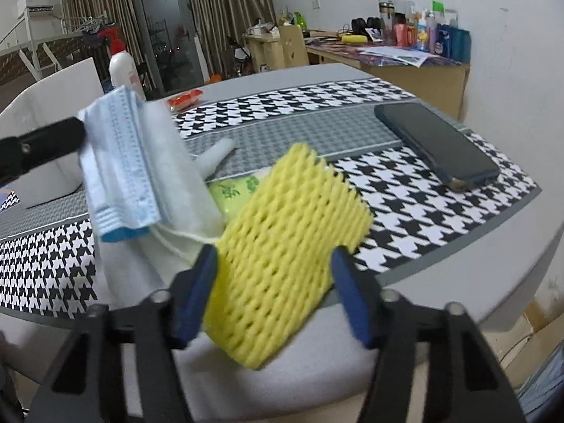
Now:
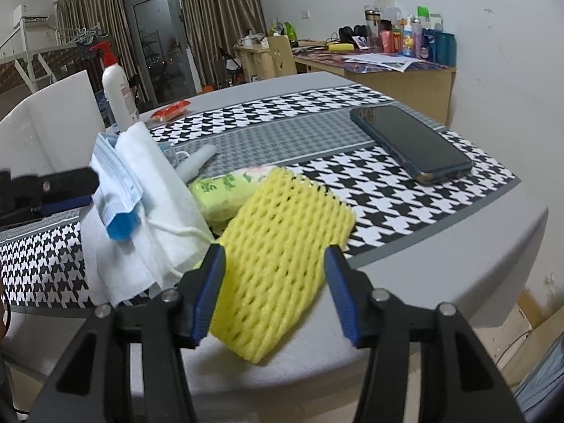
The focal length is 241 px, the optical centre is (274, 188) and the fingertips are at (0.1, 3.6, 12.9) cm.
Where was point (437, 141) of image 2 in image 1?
[464, 144]
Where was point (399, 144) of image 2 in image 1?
[429, 146]
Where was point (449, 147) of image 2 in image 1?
[476, 151]
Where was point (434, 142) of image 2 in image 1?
[461, 145]
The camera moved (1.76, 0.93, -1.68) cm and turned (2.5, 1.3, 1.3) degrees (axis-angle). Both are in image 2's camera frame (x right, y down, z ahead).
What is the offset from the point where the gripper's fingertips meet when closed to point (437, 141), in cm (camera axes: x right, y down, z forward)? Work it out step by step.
Match in image 1: (464, 144)
Lens distortion: too large to triangulate
Depth ≈ 21.1 cm
Right of the camera ≈ 17.5 cm
Down from the camera ≈ -5.0 cm
From the fingertips = (right, down, depth) - fingertips = (17.5, -5.0, 21.1) - (0.1, 3.6, 12.9) = (17.4, -8.6, 8.2) cm
Is that point where the fingertips would close? no
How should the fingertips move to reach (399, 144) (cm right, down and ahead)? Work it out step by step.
Match in image 1: (429, 146)
Lens distortion: too large to triangulate
Depth ≈ 21.3 cm
Right of the camera ≈ 12.5 cm
Down from the camera ≈ -4.3 cm
From the fingertips = (right, down, depth) - fingertips = (12.5, -4.3, 21.3) - (0.1, 3.6, 12.9) = (12.4, -7.9, 8.4) cm
Is that point where the fingertips would close? no
